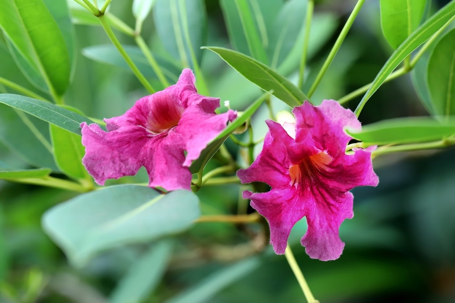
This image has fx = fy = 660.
Looking at this photo, would you say the broad oval leaf at (117,219) is nearer to the camera than the pink flower at (309,177)? (yes/no)
Answer:
Yes.
What's the straight distance from the pink flower at (309,177) over to the spot at pixel (13,126)? Answer in millimetres.
Answer:
183
Work out how far the spot at pixel (50,77) is from the camera's viewpoint. Answer in millimetres.
Answer:
341
